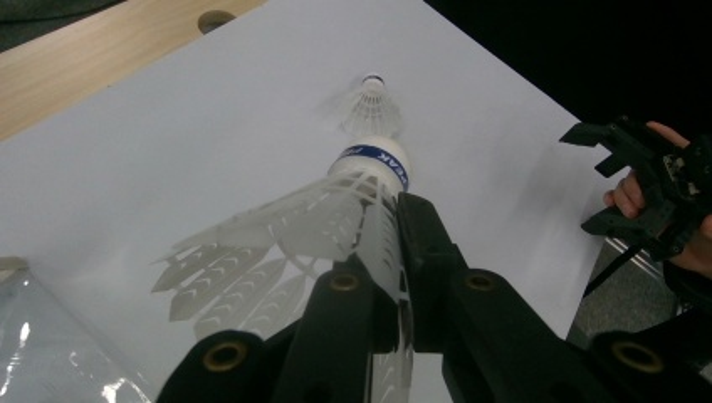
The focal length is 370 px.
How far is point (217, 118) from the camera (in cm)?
35.7
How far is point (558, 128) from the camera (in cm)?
48.7
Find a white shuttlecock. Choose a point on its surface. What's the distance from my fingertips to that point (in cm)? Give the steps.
Where the fingertips would meet: pixel (387, 225), depth ≈ 11.4 cm
White shuttlecock: pixel (370, 109), depth ≈ 41.2 cm
Ahead = object depth - fingertip depth = 41.2 - 11.4 = 29.8 cm
Right of the fingertips ≈ 0.6 cm
Down from the fingertips ≈ -11.1 cm
Total distance = √(ahead² + right² + down²) = √(29.8² + 0.6² + (-11.1)²) = 31.8 cm
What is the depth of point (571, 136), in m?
0.351
